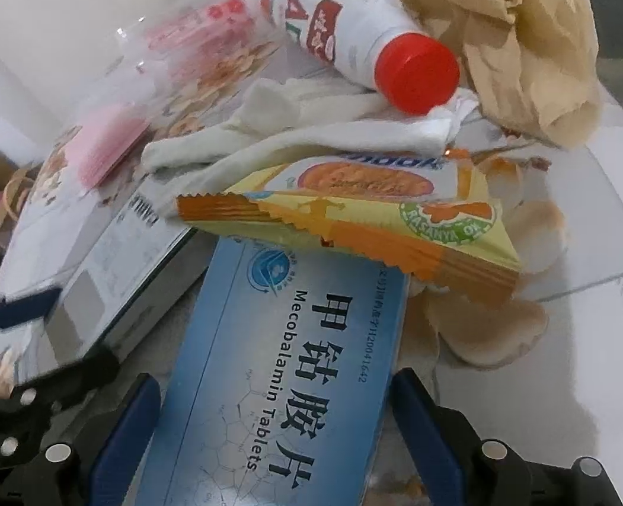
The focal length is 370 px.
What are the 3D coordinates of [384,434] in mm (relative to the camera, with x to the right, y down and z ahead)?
(25, 60, 108)

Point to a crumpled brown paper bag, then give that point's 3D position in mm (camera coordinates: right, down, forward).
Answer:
(524, 32), at (90, -92, 110)

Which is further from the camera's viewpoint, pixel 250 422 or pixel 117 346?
pixel 117 346

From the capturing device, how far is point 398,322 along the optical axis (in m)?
0.095

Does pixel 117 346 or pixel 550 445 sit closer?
pixel 550 445

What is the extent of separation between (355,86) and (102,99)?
1.249 ft

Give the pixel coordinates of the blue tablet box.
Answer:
[288, 417]

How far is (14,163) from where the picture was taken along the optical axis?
85.2 cm

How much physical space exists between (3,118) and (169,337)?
1.099m

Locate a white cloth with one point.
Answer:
[306,133]

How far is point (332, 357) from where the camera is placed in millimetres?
95

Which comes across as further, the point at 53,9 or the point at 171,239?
the point at 53,9

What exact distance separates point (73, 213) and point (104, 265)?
0.543 feet

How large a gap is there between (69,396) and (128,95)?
361 mm

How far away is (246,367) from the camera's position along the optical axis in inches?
3.91

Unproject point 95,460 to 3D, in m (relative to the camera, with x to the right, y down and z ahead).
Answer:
(-0.047, 0.045, 0.060)

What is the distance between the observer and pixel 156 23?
0.217 metres

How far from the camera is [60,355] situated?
5.39 inches

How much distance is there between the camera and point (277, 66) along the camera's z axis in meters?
0.244

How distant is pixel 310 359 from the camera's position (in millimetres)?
96

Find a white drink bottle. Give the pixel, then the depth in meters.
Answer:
[339, 32], 0.151 meters
